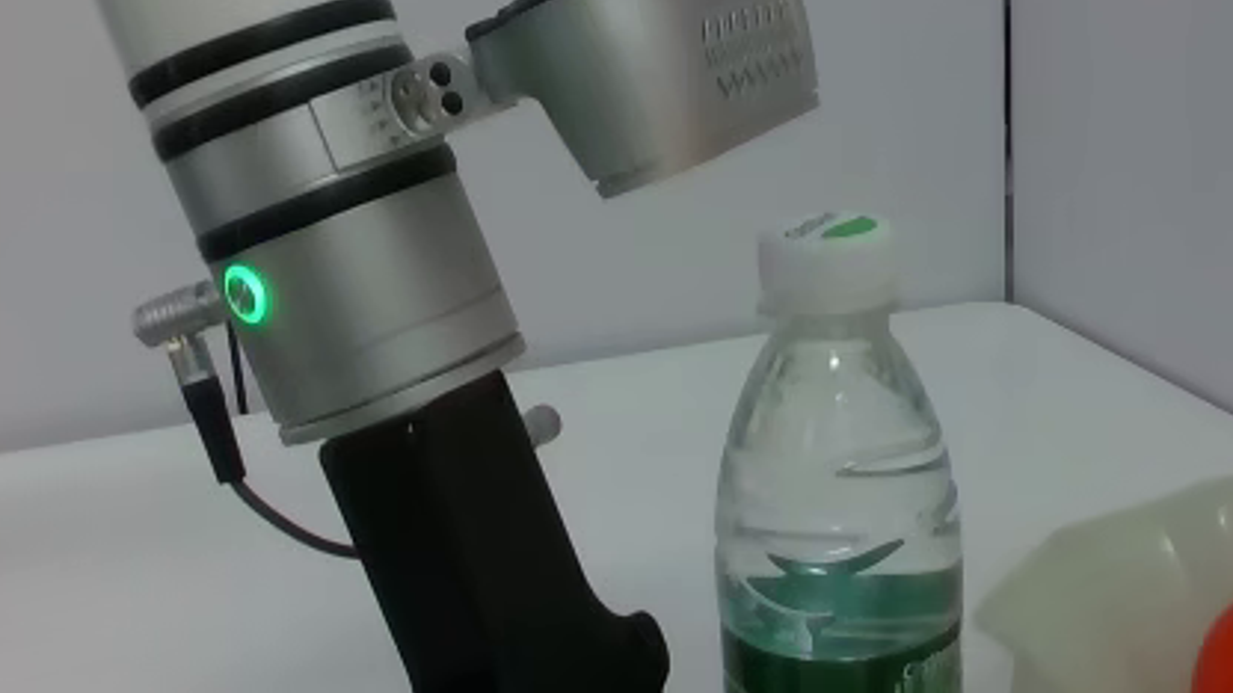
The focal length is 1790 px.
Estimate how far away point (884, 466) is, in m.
0.410
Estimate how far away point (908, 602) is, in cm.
41.4
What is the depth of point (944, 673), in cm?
42.4
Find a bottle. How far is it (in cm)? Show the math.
Location: (837, 507)
Edges: (718, 584), (961, 584)
Apparent size = 961 - 718 = 243 px
Actual size ~ 5.7 cm
Depth = focal length * actual size / apparent size = 1790 * 5.7 / 243 = 42.0 cm
